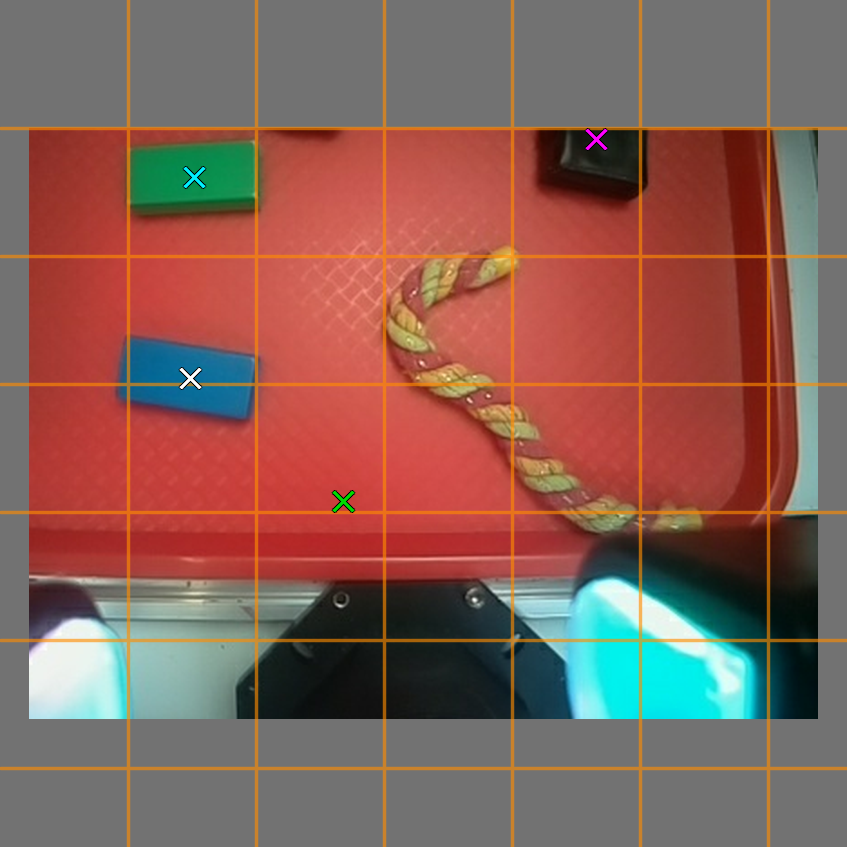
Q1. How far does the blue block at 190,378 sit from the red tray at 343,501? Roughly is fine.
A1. 0.08 metres

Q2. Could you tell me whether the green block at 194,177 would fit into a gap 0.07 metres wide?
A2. yes

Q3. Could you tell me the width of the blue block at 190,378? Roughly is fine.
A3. 0.03 metres

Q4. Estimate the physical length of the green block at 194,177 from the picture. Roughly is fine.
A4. 0.06 metres

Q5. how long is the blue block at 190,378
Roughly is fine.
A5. 0.06 metres

